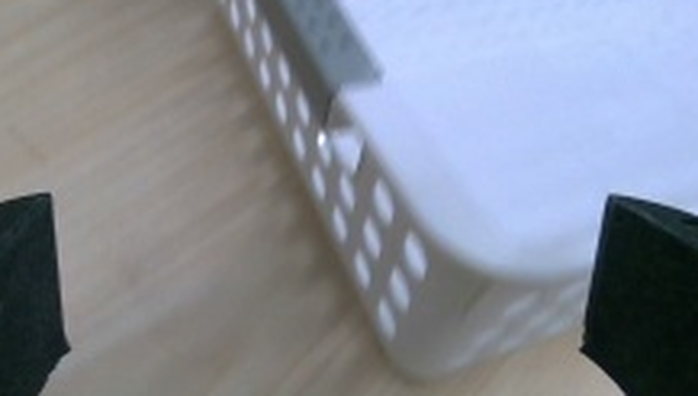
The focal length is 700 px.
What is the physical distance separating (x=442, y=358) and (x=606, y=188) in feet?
0.321

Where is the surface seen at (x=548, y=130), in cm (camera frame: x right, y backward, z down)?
(6.6, -24.3, -2.3)

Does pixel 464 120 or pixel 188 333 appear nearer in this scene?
pixel 188 333

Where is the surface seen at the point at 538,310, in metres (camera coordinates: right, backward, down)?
(0.042, -0.162, 0.025)

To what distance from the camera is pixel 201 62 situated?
230mm

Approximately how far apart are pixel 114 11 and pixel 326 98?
0.134 m

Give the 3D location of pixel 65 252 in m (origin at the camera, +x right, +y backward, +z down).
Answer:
(-0.076, -0.180, 0.015)

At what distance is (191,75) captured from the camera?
0.742ft

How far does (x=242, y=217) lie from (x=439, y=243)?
0.085m

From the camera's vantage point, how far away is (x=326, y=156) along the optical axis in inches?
7.40

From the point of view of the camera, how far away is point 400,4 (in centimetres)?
26.7

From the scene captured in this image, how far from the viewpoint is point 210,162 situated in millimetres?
207

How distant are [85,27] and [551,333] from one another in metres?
0.175

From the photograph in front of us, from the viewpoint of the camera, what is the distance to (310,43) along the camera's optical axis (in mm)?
141

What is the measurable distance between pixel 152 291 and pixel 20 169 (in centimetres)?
5.6

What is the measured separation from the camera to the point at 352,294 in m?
0.191

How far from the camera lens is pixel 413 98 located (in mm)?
240

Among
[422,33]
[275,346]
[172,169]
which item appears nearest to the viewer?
[275,346]

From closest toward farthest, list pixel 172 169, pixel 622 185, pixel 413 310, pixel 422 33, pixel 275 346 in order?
pixel 413 310 < pixel 275 346 < pixel 172 169 < pixel 622 185 < pixel 422 33

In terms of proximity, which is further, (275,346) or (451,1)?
(451,1)

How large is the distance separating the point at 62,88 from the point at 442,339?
141 millimetres

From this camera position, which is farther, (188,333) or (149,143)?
(149,143)

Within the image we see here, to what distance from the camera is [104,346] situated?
16.8cm
